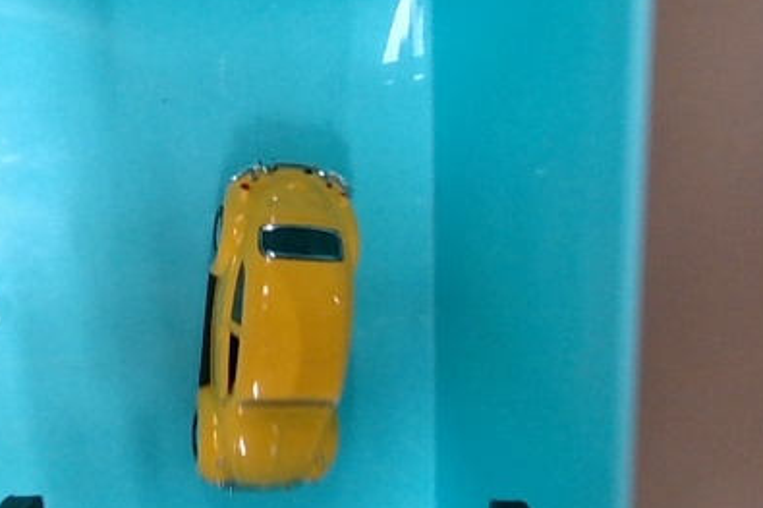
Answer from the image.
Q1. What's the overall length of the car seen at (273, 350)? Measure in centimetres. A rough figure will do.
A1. Roughly 10 centimetres

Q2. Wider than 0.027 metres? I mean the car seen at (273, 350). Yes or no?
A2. Yes

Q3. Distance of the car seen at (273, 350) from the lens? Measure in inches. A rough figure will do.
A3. Roughly 9 inches

